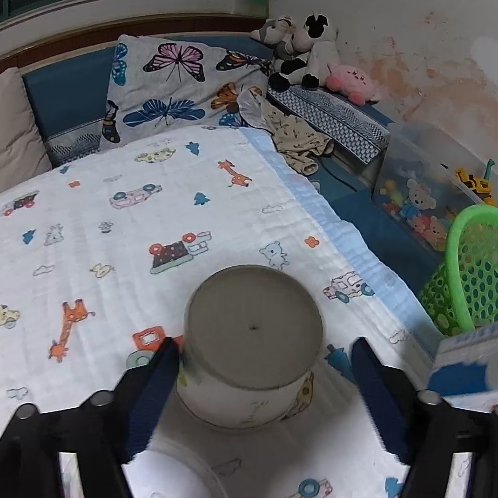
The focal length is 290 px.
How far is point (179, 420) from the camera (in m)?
0.146
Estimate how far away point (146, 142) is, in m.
0.321
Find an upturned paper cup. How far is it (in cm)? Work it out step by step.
Pixel: (252, 342)
Edges: (182, 340), (319, 356)
Span in the image = √((319 - 182)² + (356 - 340)²) = 138 px
Physical span ≈ 5.0 cm
Depth = focal length · physical span / span in the image = 290 · 5.0 / 138 = 10.5 cm
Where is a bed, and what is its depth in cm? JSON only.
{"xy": [31, 239], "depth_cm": 20.4}
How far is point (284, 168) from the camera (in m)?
0.319
